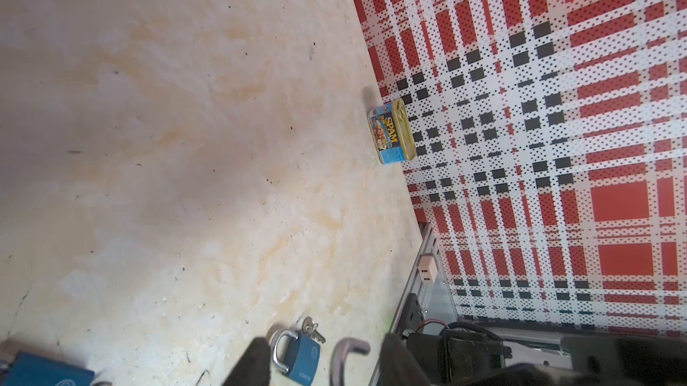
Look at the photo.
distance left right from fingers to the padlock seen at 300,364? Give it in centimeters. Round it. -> Compared with the fingertips, the padlock seen at 300,364 sits off to the side by 2 centimeters to the left.
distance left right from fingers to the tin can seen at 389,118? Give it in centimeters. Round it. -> Compared with the fingertips, the tin can seen at 389,118 sits off to the side by 11 centimeters to the right.
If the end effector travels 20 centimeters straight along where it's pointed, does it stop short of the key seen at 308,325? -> no
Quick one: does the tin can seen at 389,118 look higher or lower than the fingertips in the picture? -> The tin can seen at 389,118 is higher in the picture.
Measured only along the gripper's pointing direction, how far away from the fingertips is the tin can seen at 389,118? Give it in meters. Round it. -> The fingertips would come level with the tin can seen at 389,118 after a forward move of 0.41 meters.
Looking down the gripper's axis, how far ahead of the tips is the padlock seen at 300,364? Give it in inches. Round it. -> Measured along the approach axis, the fingertips are short of the padlock seen at 300,364 by 4 inches.
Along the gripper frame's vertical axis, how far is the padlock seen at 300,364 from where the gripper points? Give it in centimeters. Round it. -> The TCP, moving up or down in the gripper's own frame to center on the padlock seen at 300,364, needs to go 17 centimeters down.
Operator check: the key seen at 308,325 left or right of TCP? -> Aligning the TCP with the key seen at 308,325 requires a shift to the left.
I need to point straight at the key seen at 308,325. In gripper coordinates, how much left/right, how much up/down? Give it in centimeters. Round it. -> Aligning the claw with the key seen at 308,325 in the end effector's frame takes 1 centimeter to the left and 17 centimeters down.
